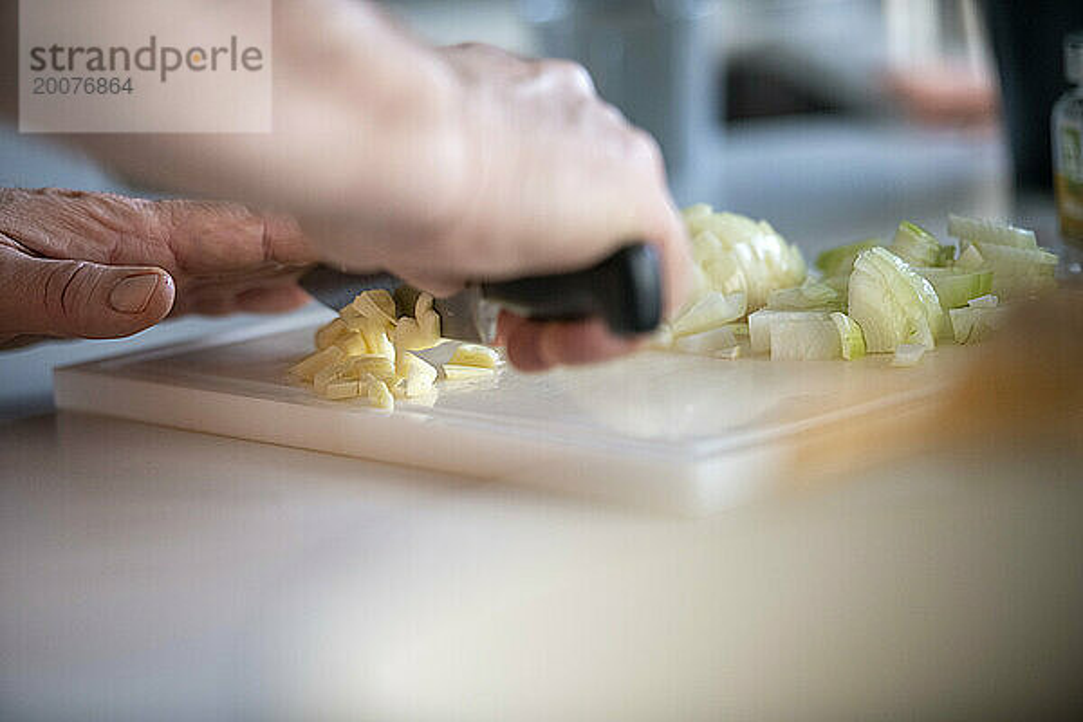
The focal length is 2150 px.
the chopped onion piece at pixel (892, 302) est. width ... 0.03 meters.
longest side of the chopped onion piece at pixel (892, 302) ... 0.04 meters.
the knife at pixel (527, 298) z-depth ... 0.61 meters.
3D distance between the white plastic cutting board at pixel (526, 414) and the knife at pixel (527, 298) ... 0.10 meters.
